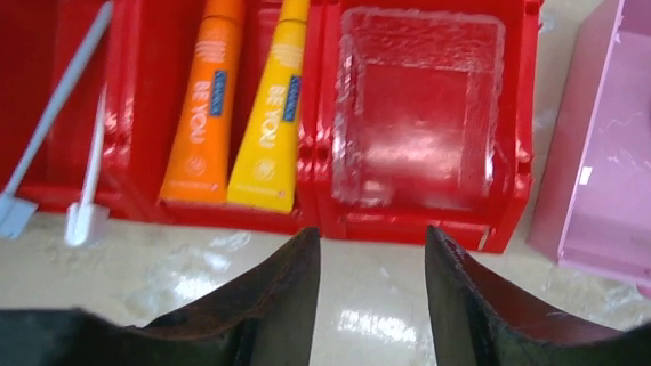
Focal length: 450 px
The remaining forward travel before the fingers are even with the yellow-orange tube at x=265, y=169 is 0.112 meters.
The axial distance from the jaws to the orange tube at x=197, y=176 is 0.110 meters.
The lateral offset of the yellow-orange tube at x=265, y=169 from the gripper fingertips is 0.070 meters to the left.
To be in line with the orange tube at x=197, y=176, the fingertips should slide 0.116 meters to the left.
